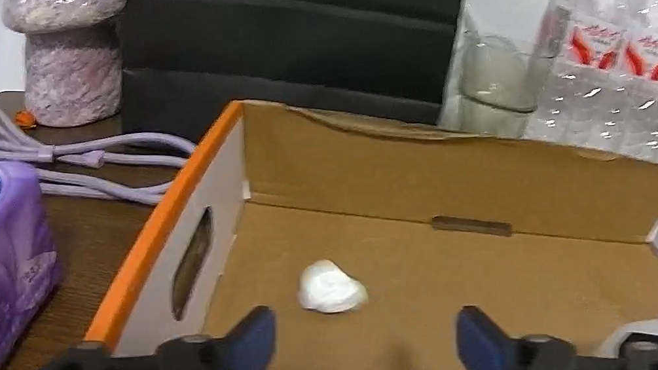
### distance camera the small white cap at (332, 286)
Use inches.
About 9.7 in from the camera.

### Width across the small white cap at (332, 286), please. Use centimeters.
About 3.5 cm.

